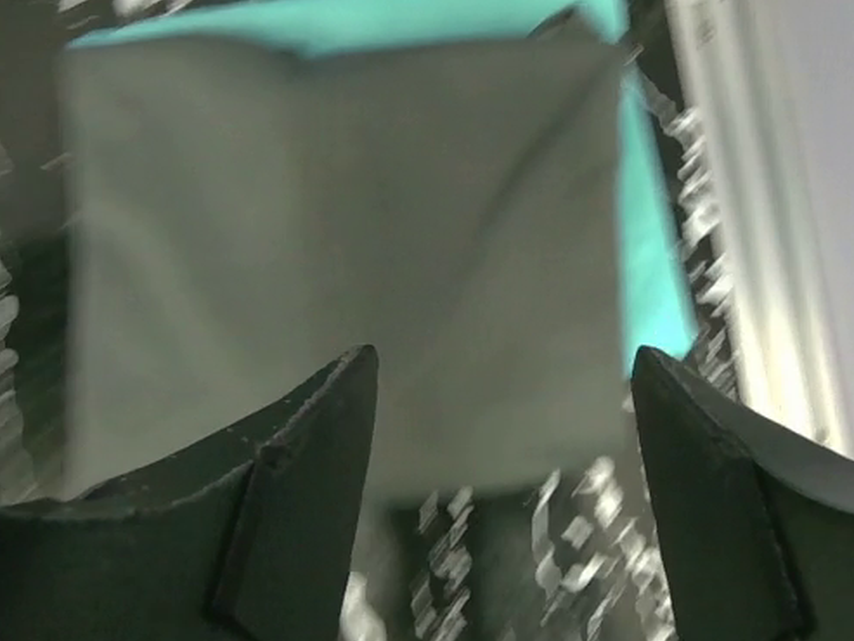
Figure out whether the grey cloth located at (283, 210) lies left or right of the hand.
left

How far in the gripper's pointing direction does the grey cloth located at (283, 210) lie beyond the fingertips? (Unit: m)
0.11

